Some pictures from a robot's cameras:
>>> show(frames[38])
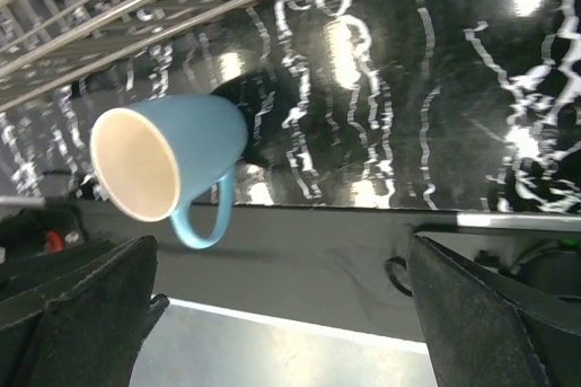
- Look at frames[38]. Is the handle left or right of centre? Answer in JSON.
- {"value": "left"}
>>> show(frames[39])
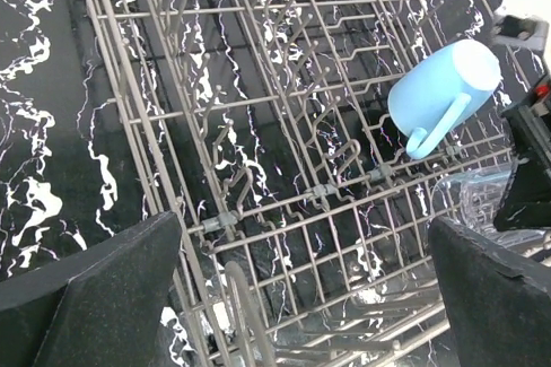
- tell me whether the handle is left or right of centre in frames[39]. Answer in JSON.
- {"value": "right"}
